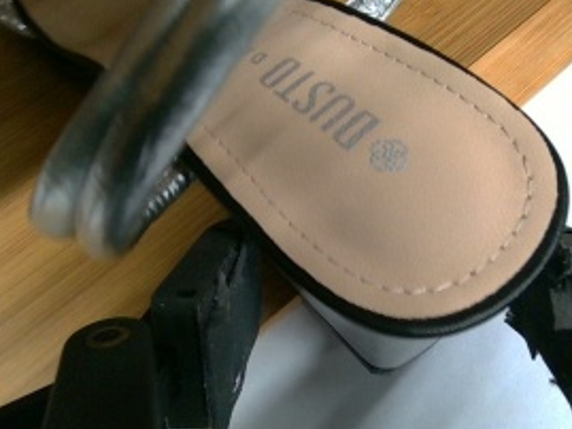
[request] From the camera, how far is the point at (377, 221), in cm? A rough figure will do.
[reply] It's about 8cm away.
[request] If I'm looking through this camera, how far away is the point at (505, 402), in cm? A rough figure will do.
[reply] Roughly 12cm.
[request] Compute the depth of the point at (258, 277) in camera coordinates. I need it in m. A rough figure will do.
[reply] That's 0.10m.
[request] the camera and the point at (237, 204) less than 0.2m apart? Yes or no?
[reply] yes
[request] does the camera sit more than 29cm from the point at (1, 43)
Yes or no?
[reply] no
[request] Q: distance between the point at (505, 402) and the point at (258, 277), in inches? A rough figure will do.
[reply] Close to 3in.
